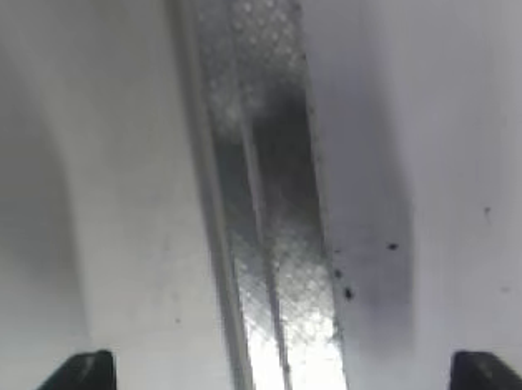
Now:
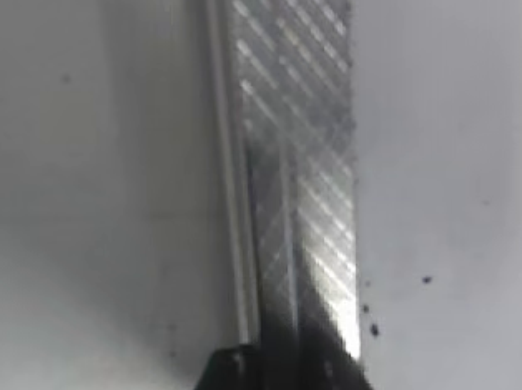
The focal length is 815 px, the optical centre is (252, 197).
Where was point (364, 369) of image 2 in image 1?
[342, 328]
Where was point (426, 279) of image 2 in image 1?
[392, 246]
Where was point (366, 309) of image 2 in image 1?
[338, 274]
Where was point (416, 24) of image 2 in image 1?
[369, 25]
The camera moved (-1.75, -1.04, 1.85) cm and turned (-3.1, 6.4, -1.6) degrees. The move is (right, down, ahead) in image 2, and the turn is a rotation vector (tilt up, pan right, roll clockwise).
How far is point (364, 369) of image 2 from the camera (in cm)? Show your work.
Match in image 1: (342, 328)
Lens distortion: small
Without the rotation = (342, 328) rotated by (3.1, -6.4, 1.6) degrees = (247, 284)
Disparity in x = 247 - 364 = -117 px
Pixels from centre = 247 - 252 = -5 px
Depth = (focal length · move right - pixels from centre · move ahead) / disparity = (815 · (-1.75) - (-5) · 1.85) / (-117) = (-1426.25 - (-9.25)) / (-117) = -1417 / (-117) = 12.1 cm
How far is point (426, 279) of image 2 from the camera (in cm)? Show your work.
Match in image 1: (392, 246)
Lens distortion: small
Without the rotation = (392, 246) rotated by (3.1, -6.4, 1.6) degrees = (299, 204)
Disparity in x = 299 - 426 = -127 px
Pixels from centre = 299 - 252 = 47 px
Depth = (focal length · move right - pixels from centre · move ahead) / disparity = (815 · (-1.75) - 47 · 1.85) / (-127) = (-1426.25 - 86.95) / (-127) = -1513.2 / (-127) = 11.9 cm
